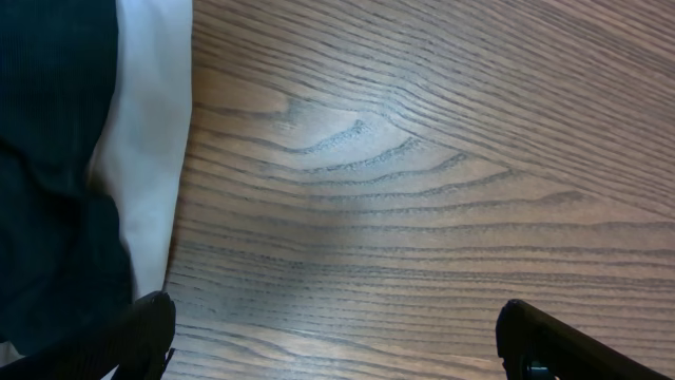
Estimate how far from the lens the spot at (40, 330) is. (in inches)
5.4 in
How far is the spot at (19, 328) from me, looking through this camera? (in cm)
13.2 cm
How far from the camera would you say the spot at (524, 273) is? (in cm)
21.2 cm
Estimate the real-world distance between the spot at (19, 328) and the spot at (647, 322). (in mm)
359 mm
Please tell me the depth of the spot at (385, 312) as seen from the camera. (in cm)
19.8 cm
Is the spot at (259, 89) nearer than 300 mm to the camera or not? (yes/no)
yes
